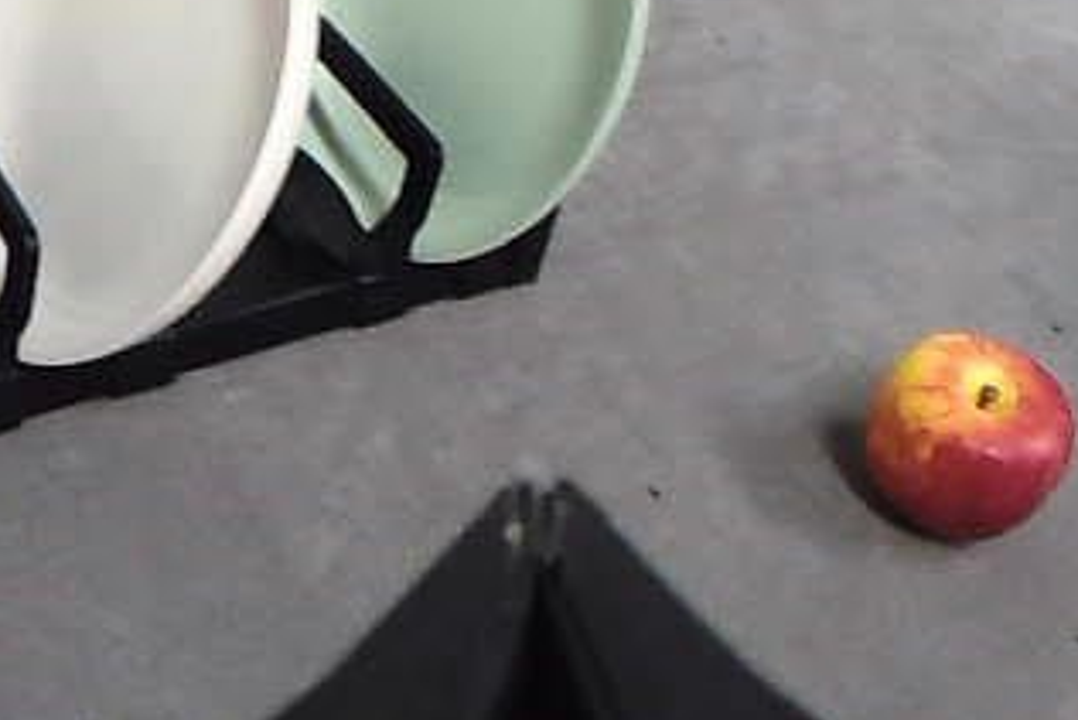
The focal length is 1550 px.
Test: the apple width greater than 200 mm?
no
